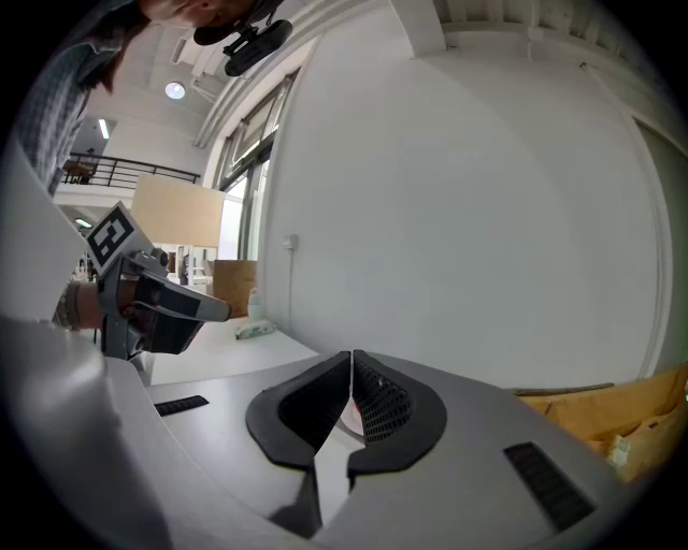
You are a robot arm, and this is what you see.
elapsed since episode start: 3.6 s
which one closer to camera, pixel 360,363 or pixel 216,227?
pixel 360,363

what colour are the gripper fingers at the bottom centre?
The gripper fingers are black.

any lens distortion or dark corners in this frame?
Yes, it's a strong fisheye view with black corners.

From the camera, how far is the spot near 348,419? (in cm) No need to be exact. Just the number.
30

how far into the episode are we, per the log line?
3.6 s

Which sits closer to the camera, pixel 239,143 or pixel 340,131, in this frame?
pixel 340,131

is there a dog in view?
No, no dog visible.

